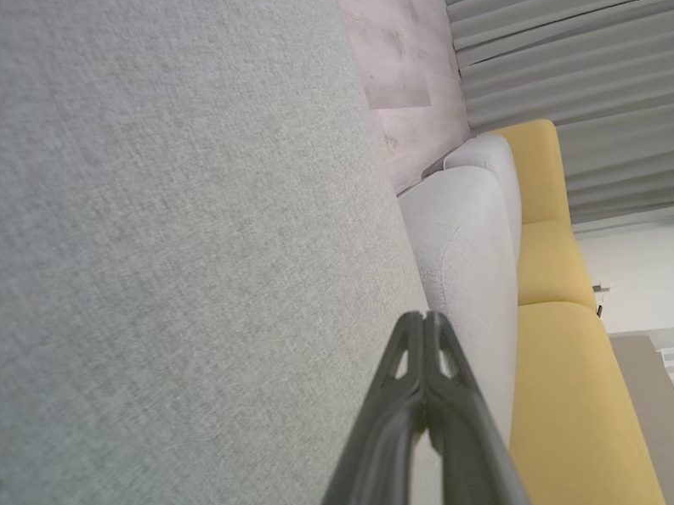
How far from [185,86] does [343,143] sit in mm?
130

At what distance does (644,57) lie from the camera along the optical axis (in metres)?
2.775

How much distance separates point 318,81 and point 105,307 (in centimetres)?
19.6

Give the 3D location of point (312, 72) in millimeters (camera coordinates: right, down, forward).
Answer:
(-13, -109, 268)

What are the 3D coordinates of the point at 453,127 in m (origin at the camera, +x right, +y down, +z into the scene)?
(0.760, -0.822, 2.708)

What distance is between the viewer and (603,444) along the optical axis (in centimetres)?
83.8

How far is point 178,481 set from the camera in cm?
13.2

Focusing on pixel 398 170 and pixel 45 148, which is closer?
pixel 45 148

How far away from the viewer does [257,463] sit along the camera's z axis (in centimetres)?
15.9

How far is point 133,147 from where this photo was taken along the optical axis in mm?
146

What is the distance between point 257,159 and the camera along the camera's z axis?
0.648 feet

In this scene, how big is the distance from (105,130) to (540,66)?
3.648 meters

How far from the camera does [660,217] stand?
2861mm

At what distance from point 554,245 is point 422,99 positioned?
1.026 metres

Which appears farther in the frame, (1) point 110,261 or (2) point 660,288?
(2) point 660,288

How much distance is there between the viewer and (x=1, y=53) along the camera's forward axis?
12.0cm

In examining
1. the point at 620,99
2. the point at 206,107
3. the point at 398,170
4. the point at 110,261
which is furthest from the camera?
the point at 620,99

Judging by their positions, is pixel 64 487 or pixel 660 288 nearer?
pixel 64 487

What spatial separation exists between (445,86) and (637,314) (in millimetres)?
1823

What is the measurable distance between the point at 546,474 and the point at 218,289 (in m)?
0.954

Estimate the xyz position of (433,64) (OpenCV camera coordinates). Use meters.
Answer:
(0.552, -1.079, 2.417)

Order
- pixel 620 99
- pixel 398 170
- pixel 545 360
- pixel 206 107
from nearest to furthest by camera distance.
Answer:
1. pixel 206 107
2. pixel 545 360
3. pixel 398 170
4. pixel 620 99

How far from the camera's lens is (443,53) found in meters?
2.775
